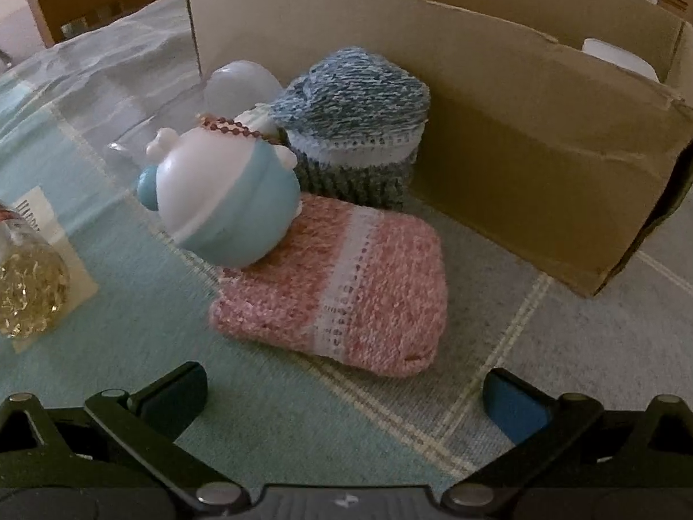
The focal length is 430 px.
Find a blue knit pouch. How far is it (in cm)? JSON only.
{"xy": [355, 134], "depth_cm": 14.8}
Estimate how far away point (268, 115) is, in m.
0.178
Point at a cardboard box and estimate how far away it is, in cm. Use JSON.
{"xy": [532, 153], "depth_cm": 14.6}
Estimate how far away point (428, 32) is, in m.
0.139
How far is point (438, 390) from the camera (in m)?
0.149
